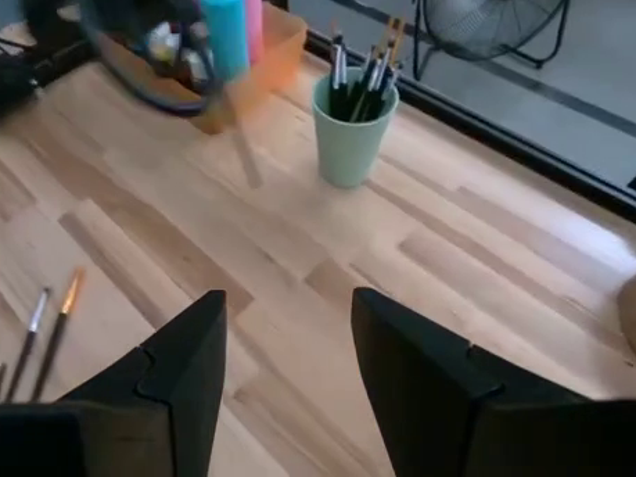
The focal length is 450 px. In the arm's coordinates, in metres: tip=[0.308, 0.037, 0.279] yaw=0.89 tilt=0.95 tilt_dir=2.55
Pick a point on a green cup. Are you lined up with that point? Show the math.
Green cup: at (348, 142)
Where the gripper would land if it went straight down: (310, 456)
Offset right in the picture ≈ 0.054 m
Offset up in the picture ≈ 0.261 m
Picture right, in the arm's axes = (cos(yaw), sin(yaw)) = (cos(0.89), sin(0.89)) = (0.629, 0.777)
Picture up, in the arm's axes = (-sin(yaw), cos(yaw)) = (-0.777, 0.629)
Move = offset right * picture right + offset up * picture up = 0.054 * (0.629, 0.777) + 0.261 * (-0.777, 0.629) = (-0.169, 0.206) m
New position = tip + move = (0.308, 0.037) + (-0.169, 0.206) = (0.139, 0.243) m
Distance to move = sqrt((-0.169)^2 + 0.206^2) = 0.266 m
Lined up (within 0.02 m)? 0.266 >= 0.02, so no
